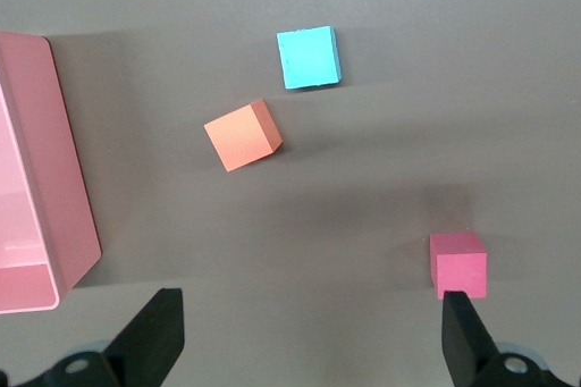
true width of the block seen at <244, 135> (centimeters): 7.5
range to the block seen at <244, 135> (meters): 0.489
